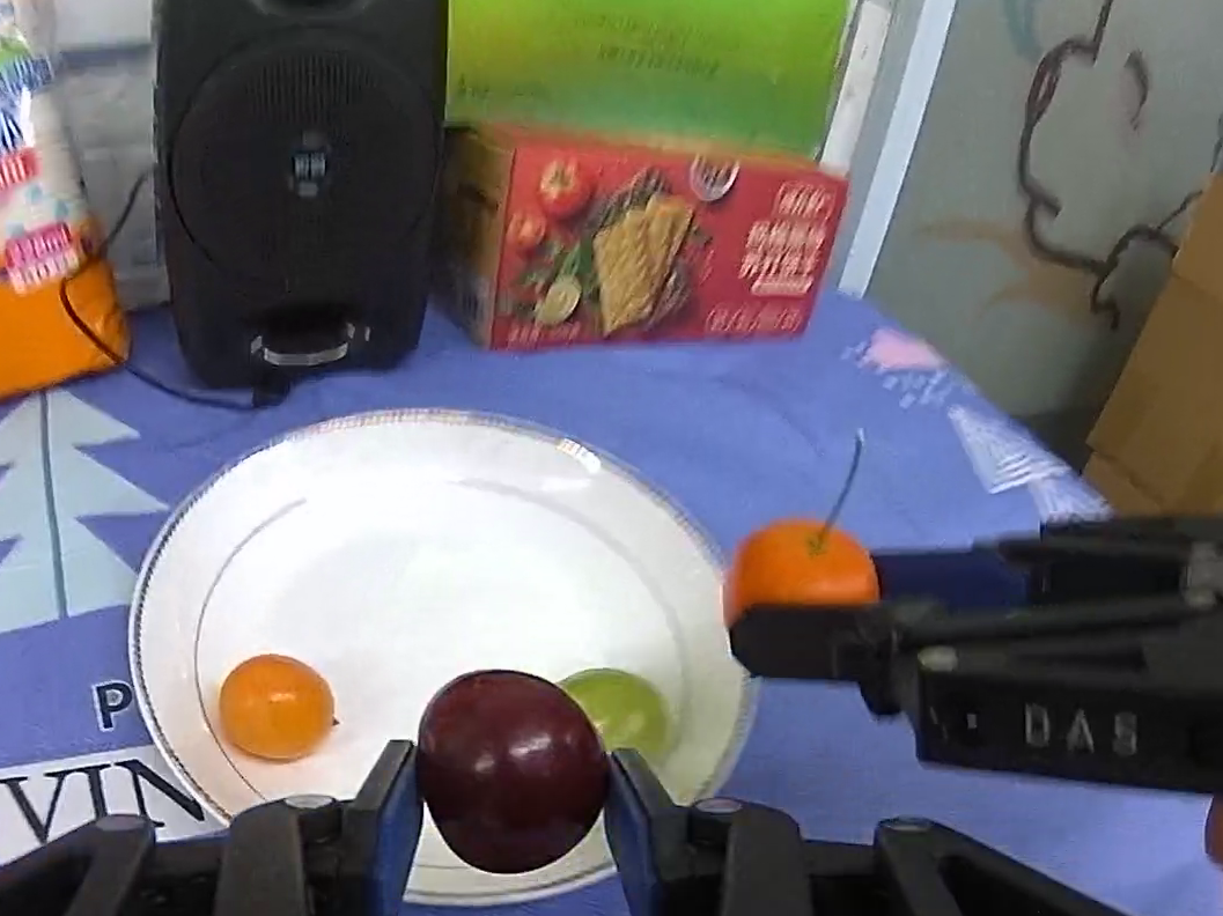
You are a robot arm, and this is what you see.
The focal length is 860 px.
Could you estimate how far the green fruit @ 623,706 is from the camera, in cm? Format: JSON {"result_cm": 24.1}
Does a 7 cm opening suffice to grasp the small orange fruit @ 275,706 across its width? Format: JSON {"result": true}
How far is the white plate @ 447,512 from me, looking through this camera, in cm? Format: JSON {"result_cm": 32.9}
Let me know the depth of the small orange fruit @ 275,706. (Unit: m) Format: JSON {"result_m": 0.233}
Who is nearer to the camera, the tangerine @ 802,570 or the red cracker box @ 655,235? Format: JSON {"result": "tangerine"}
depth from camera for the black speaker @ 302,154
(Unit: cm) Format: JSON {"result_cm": 31.9}
